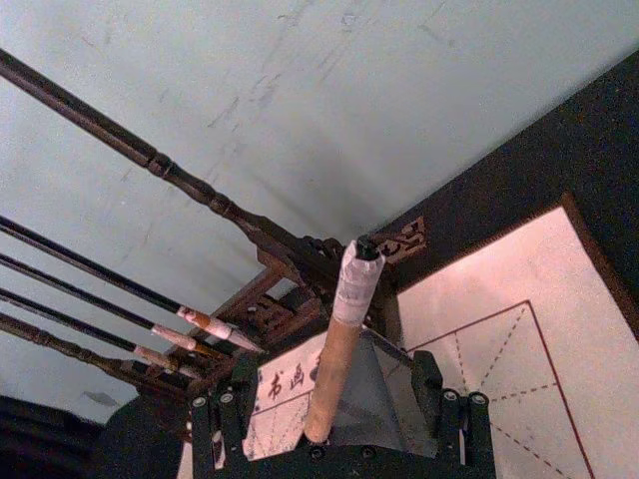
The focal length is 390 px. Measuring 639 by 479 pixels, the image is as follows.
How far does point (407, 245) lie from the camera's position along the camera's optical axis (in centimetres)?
33.8

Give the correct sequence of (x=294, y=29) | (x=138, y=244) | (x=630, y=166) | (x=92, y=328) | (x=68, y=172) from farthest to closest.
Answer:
(x=138, y=244) → (x=68, y=172) → (x=92, y=328) → (x=294, y=29) → (x=630, y=166)

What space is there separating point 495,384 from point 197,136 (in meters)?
0.292

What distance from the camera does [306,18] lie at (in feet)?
0.872

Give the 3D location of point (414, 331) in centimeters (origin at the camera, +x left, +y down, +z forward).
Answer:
(-7.1, 6.7, 28.4)

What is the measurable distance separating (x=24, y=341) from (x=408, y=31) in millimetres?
737

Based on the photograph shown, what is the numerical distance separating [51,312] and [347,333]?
27.2 cm

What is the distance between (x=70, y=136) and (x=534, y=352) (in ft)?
1.295

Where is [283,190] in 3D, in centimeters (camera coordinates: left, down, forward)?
(3.3, -4.8, 37.6)

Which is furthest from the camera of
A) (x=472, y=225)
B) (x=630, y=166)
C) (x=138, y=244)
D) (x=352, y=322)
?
(x=138, y=244)

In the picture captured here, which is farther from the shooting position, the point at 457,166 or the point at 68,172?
the point at 68,172

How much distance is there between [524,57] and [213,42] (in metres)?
0.221

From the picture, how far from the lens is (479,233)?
285mm

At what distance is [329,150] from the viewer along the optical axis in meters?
0.340

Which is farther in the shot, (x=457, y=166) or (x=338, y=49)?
(x=457, y=166)

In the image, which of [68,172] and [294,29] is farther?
[68,172]

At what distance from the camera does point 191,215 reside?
0.408 m

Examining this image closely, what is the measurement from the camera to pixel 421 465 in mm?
107

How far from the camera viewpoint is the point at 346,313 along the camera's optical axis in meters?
0.151

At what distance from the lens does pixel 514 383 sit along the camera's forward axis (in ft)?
0.687

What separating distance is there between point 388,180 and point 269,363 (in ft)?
0.755

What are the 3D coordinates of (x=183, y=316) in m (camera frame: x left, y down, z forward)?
(0.101, 0.058, 0.296)

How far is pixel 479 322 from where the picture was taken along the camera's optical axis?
0.245 meters
